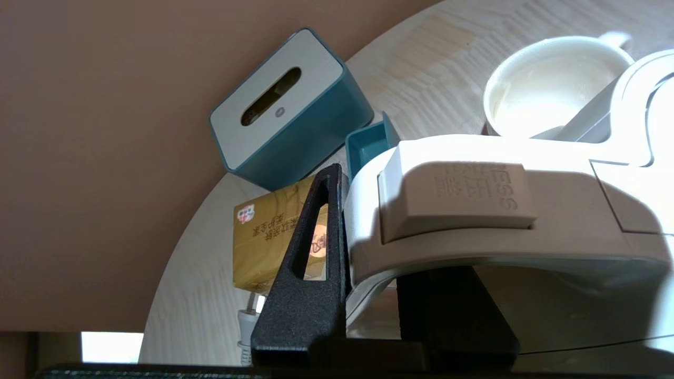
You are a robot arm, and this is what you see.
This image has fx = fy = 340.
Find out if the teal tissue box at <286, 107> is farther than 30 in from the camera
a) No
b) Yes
a)
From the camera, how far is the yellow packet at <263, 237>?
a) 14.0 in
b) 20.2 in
a)
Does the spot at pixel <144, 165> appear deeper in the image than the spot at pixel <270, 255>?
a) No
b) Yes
b)
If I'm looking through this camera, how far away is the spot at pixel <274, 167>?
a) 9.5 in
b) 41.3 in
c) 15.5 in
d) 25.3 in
c)
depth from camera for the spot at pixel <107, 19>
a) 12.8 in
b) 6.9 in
a)
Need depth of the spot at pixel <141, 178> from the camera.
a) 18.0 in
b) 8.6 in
a)
